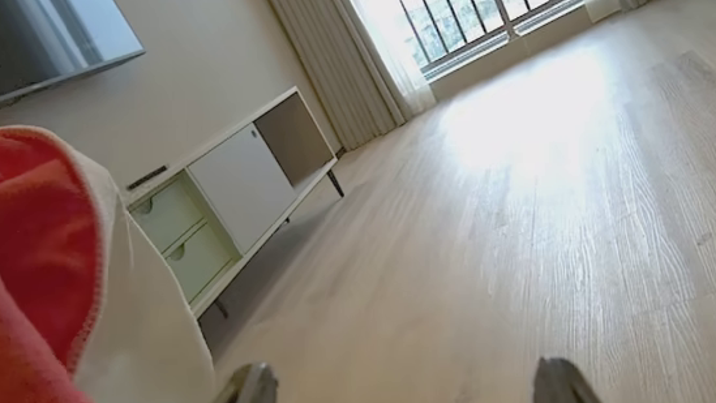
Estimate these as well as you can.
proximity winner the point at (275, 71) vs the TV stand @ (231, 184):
TV stand @ (231, 184)
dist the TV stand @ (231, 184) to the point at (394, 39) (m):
1.83
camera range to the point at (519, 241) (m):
1.44
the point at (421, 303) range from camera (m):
1.42
